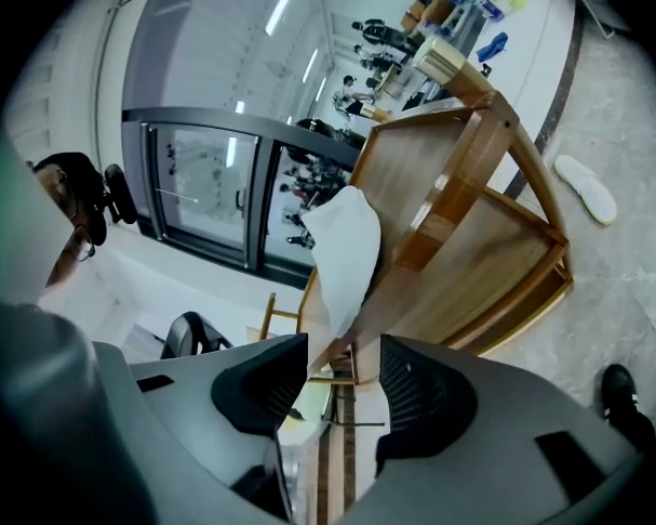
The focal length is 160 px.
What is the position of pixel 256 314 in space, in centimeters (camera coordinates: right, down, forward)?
(-46.0, 33.5, 98.7)

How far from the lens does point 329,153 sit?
0.60m

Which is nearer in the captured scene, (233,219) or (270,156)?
(270,156)

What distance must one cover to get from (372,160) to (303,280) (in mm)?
1051

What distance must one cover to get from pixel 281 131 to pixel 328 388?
1204 mm

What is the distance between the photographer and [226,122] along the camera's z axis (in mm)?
505

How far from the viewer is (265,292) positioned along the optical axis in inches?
41.39

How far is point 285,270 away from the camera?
3.989ft

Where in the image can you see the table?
(462, 262)

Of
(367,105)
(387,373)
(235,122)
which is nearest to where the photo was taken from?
(387,373)

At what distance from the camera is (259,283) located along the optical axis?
1.08 metres

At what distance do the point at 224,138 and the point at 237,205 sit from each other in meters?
0.37

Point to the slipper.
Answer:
(349, 251)

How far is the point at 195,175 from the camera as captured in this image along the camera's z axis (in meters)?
0.72

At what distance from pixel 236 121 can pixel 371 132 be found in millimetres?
648

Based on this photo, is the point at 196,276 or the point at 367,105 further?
the point at 196,276

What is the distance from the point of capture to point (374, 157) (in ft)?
0.76

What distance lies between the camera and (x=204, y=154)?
2.086 ft

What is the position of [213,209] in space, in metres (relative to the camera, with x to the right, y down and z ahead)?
(-0.714, -0.321, 0.873)
